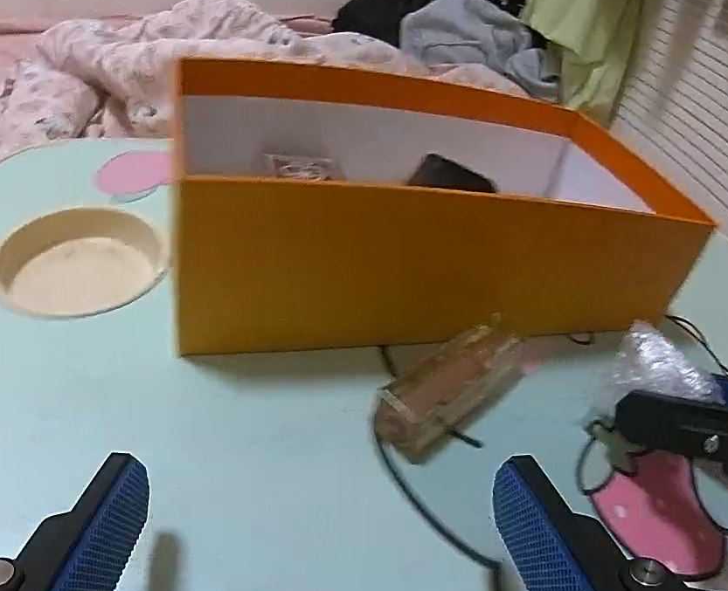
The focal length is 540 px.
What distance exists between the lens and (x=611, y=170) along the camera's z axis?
0.958 ft

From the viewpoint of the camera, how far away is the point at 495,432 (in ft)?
0.588

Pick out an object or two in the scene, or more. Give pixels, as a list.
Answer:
- clear bottle [448,388]

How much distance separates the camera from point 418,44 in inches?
48.81

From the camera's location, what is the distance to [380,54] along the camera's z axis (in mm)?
1141

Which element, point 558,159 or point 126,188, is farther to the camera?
point 558,159

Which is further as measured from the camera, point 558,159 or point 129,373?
point 558,159

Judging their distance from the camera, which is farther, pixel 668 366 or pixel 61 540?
pixel 668 366

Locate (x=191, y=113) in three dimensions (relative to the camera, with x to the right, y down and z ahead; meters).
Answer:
(-0.080, -0.088, 0.235)

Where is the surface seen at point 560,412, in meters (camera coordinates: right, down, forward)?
(0.077, 0.044, 0.195)

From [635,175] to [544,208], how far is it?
14.6 cm

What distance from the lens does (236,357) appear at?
178mm

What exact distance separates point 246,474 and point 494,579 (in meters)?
0.078

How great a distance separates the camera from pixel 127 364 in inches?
6.47

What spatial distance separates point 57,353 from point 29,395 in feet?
0.065

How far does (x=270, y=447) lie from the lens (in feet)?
0.505

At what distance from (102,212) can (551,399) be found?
0.213 metres

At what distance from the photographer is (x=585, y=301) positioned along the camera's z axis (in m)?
0.218
